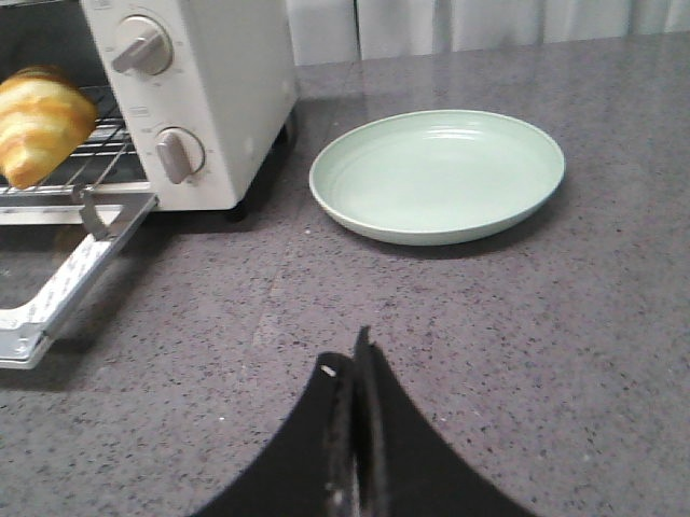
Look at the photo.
What distance separates pixel (29, 239) from pixel (118, 27)? I need it in millimeters.
227mm

how far behind pixel (118, 27), depth-wise, is pixel (29, 239)? I need it in millimeters.
133mm

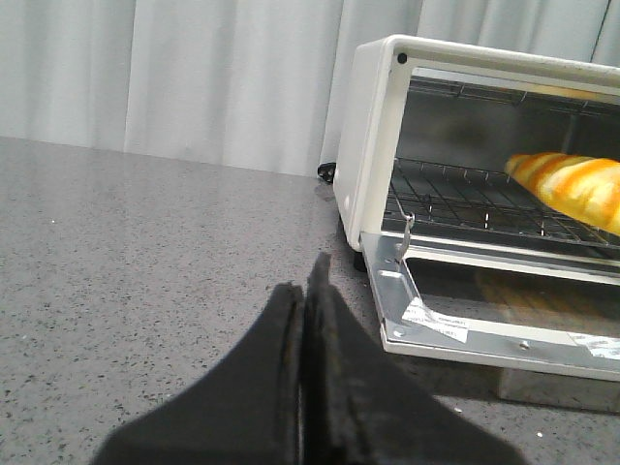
What distance separates pixel (160, 294) from pixel (508, 141)? I need it in millimeters.
446mm

how far behind pixel (22, 283), depth-wise, is pixel (127, 232)? I need it in millimeters.
115mm

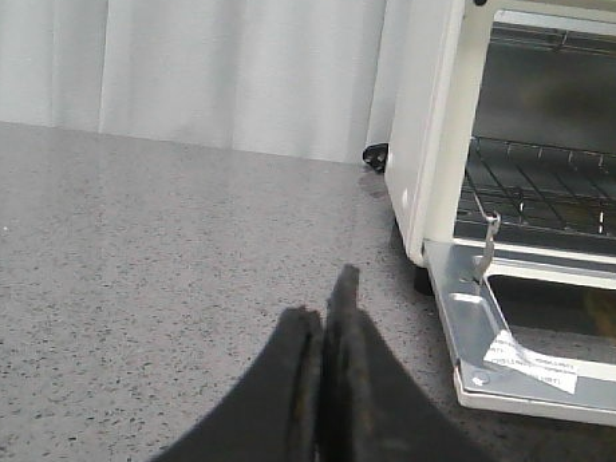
What distance separates pixel (229, 110) from pixel (133, 23)? I need it in millimeters.
140mm

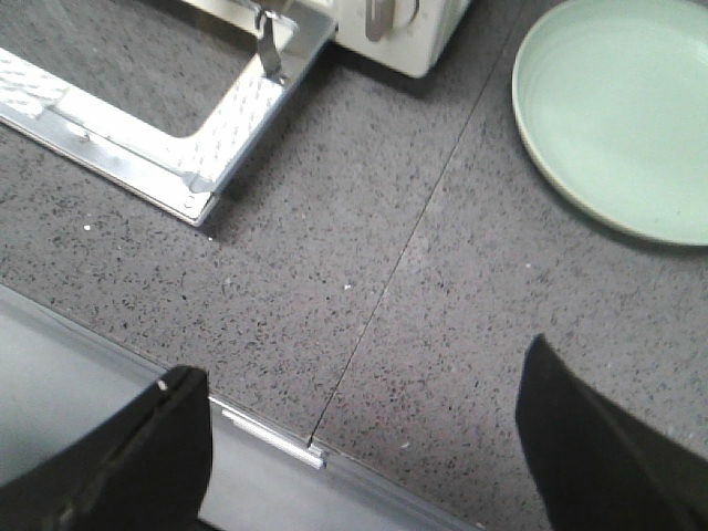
What distance separates pixel (559, 374) from pixel (410, 343)? I need it in millimeters.
214mm

